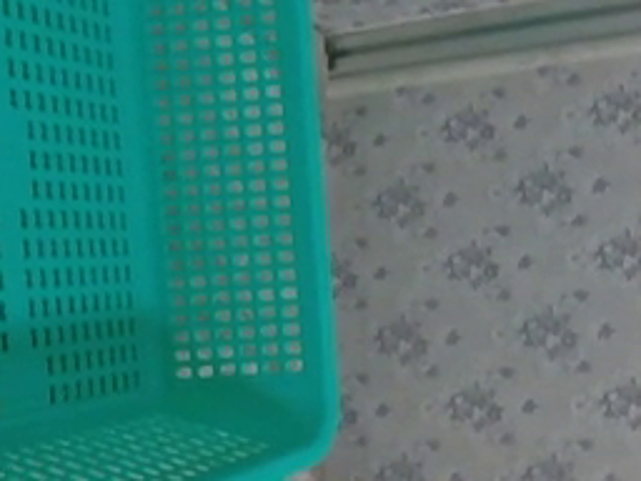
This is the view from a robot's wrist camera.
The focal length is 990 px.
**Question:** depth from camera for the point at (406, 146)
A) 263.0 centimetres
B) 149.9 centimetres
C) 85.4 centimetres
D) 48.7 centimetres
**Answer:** C

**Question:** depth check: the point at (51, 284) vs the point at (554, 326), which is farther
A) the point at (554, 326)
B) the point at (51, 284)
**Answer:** A

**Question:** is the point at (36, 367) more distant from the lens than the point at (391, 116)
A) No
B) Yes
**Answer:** A

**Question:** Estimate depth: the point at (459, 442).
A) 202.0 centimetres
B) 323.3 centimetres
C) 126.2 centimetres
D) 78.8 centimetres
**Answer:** D

